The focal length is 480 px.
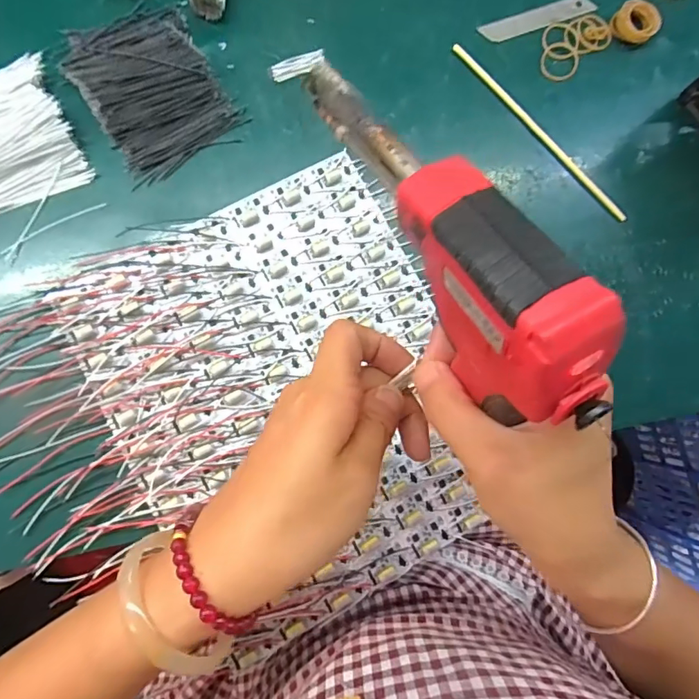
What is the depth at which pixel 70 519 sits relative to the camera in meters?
0.32

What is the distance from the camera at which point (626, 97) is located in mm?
392

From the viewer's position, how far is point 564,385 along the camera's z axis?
14.2cm

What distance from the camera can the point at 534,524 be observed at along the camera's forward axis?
197 millimetres

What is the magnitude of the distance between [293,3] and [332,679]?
1.546 feet

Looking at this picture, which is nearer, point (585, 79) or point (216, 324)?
point (216, 324)

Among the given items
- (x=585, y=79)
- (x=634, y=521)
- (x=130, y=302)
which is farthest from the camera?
(x=634, y=521)

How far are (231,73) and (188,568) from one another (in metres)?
0.35

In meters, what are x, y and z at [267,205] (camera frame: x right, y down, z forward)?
(-0.062, -0.109, 0.364)

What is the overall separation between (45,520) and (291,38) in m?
0.40

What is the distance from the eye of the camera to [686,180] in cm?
38.1

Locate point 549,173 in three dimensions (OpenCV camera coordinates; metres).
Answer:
(0.156, -0.138, 0.376)

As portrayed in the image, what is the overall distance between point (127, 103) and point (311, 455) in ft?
1.03

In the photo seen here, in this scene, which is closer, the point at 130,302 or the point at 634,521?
the point at 130,302

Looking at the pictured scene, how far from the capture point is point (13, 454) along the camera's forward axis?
1.079 ft

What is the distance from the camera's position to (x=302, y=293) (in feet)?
1.17

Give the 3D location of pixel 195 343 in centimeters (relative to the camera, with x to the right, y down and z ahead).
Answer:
(-11.1, -0.4, 34.6)

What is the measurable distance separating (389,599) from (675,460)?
709mm

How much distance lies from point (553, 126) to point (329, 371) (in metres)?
0.31

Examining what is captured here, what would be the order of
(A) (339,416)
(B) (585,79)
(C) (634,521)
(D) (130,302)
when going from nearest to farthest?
1. (A) (339,416)
2. (D) (130,302)
3. (B) (585,79)
4. (C) (634,521)

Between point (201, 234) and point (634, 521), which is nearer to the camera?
point (201, 234)

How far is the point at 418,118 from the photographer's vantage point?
38.1cm

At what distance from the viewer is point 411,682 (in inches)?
9.25
